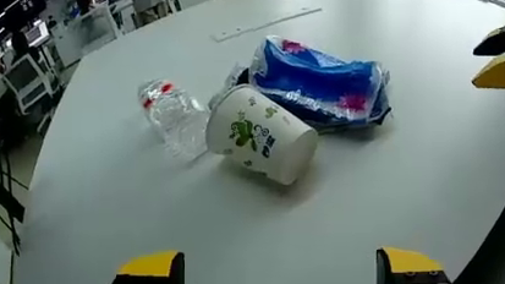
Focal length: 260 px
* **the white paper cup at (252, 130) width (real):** 5.9 centimeters
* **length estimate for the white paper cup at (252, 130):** 9.5 centimeters
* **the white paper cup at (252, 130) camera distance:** 20.7 centimeters
